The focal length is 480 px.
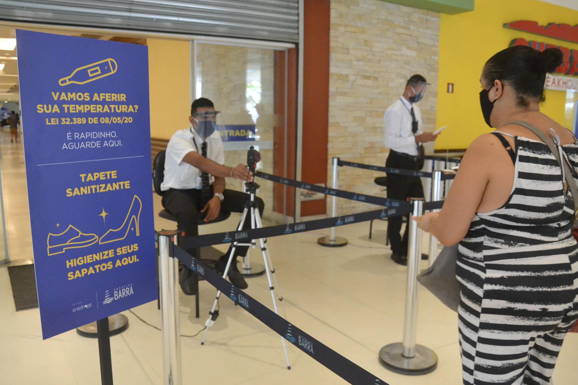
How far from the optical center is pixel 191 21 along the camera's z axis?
5121 mm

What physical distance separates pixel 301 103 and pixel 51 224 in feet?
15.2

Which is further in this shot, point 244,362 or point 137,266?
point 244,362

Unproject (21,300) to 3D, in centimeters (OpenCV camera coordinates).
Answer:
(-206, 83, 374)

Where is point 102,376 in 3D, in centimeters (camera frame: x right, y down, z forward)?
(-78, 77, 203)

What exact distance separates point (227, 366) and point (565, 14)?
9.89 meters

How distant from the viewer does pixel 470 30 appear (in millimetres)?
7950

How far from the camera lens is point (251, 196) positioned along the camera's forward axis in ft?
10.8

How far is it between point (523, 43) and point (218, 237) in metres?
8.43

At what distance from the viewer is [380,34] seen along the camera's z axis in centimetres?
676

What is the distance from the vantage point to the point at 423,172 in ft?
13.9

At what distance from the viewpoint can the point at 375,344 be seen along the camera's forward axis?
3070 mm

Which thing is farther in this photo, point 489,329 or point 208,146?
point 208,146

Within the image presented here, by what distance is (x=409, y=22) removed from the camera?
7079mm

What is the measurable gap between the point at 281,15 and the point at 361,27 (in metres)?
1.33

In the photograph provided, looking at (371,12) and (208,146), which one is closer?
(208,146)

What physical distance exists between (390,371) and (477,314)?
4.77ft

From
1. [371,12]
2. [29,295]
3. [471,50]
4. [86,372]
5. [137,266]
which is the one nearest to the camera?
[137,266]

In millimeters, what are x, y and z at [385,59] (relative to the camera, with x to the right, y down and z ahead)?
(1377, -1891, 6889)

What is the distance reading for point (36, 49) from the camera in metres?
1.64

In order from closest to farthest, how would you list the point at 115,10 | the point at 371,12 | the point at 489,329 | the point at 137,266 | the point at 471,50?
the point at 489,329
the point at 137,266
the point at 115,10
the point at 371,12
the point at 471,50

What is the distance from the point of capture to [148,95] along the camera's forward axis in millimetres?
2065

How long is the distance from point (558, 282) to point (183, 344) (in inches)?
90.5
